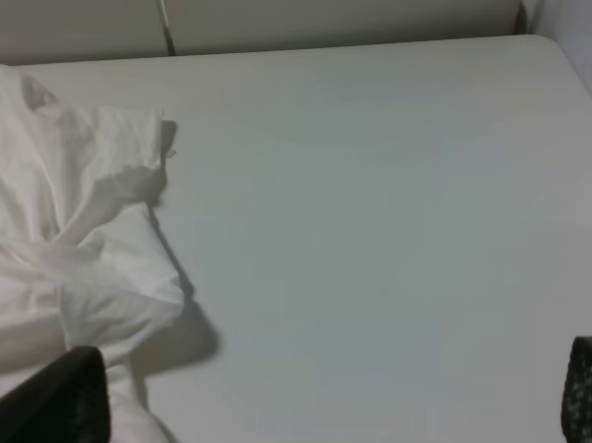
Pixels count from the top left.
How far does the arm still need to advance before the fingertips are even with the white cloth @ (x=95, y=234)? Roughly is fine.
Estimated 356 millimetres.
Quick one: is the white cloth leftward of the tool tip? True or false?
true
